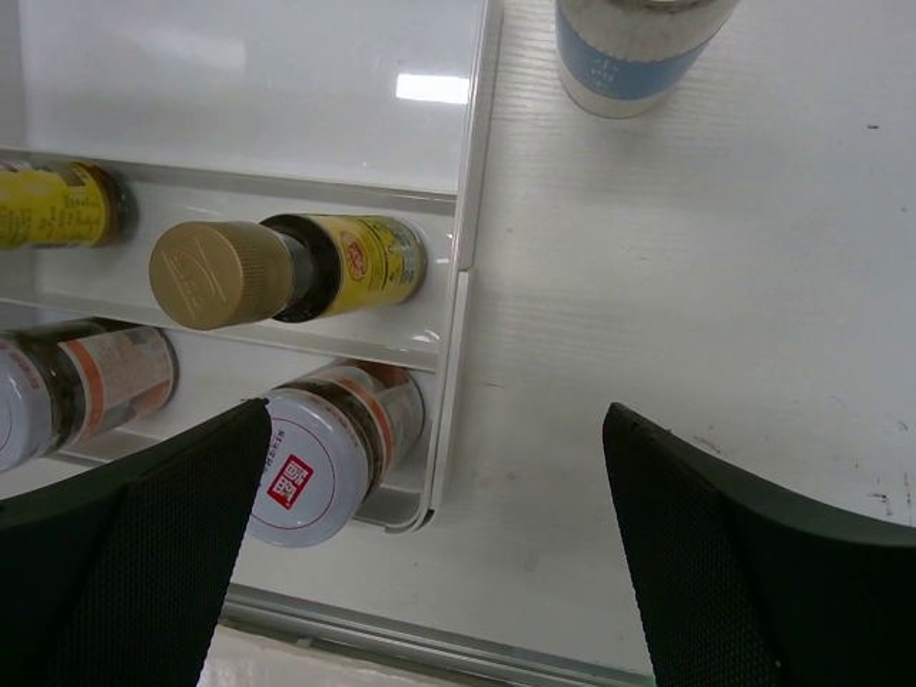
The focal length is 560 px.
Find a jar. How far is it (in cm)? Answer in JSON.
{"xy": [80, 378], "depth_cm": 25.9}
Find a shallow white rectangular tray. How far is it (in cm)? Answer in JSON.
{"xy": [249, 110], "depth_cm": 28.9}
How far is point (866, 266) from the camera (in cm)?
25.5
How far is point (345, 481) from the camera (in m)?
0.208
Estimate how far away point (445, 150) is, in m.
0.274
